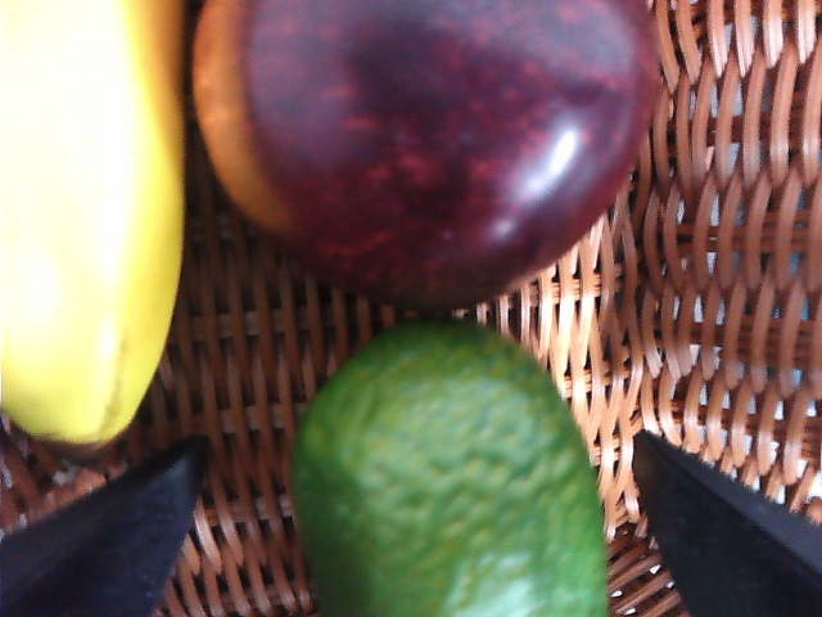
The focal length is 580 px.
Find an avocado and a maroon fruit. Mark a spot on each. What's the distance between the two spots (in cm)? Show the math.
Avocado: pixel (446, 498), depth ~ 8.9 cm
Maroon fruit: pixel (429, 147), depth ~ 6.9 cm
Difference across the image ~ 4.8 cm
Depth difference = 8.9 - 6.9 = 2.0 cm
Total distance = sqrt(difference across the image**2 + depth difference**2) = sqrt(4.8**2 + 2.0**2) = 5.2 cm
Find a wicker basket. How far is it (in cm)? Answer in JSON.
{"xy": [674, 324], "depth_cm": 13.3}
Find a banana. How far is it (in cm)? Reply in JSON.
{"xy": [90, 67], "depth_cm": 8.1}
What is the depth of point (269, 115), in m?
0.072
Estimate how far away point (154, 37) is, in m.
0.086
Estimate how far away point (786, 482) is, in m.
0.120
